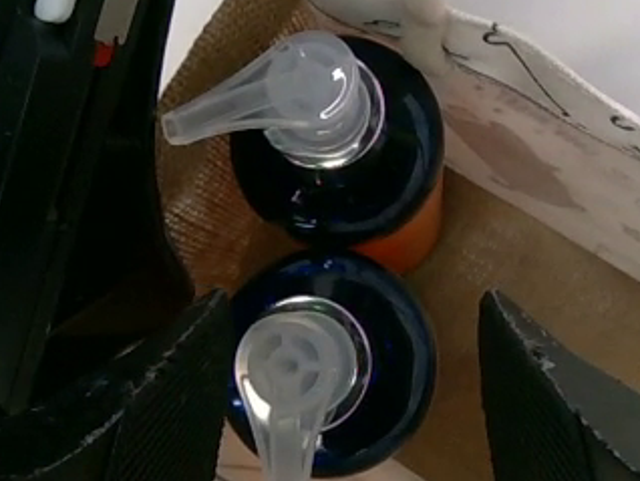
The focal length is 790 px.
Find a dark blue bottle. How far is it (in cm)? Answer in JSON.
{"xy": [335, 363], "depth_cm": 15.3}
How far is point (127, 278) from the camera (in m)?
0.19
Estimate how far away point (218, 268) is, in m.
0.23
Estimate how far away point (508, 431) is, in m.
0.11
